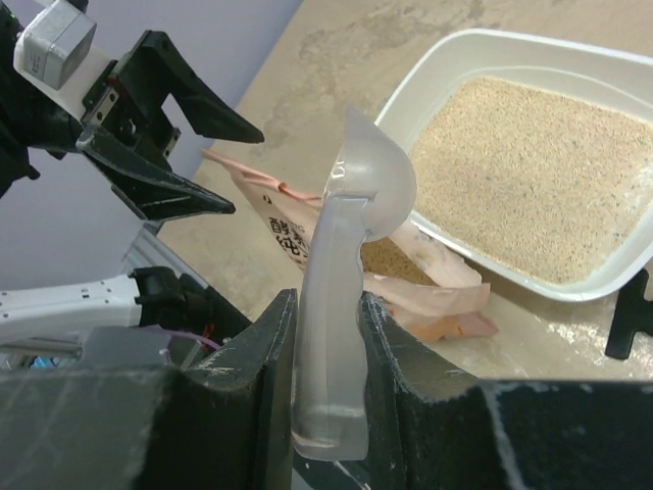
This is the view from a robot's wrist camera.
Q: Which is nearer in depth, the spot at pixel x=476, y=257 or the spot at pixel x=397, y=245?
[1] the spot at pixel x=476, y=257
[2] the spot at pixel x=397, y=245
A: 2
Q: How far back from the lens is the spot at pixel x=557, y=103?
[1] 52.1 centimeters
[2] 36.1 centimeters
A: 1
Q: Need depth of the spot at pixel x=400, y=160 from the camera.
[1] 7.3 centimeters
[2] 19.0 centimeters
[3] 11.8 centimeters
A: 2
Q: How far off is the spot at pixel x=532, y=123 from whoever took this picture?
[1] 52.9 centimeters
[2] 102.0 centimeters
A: 1
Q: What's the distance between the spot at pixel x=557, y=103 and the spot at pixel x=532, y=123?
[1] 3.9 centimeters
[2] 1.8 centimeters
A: 1
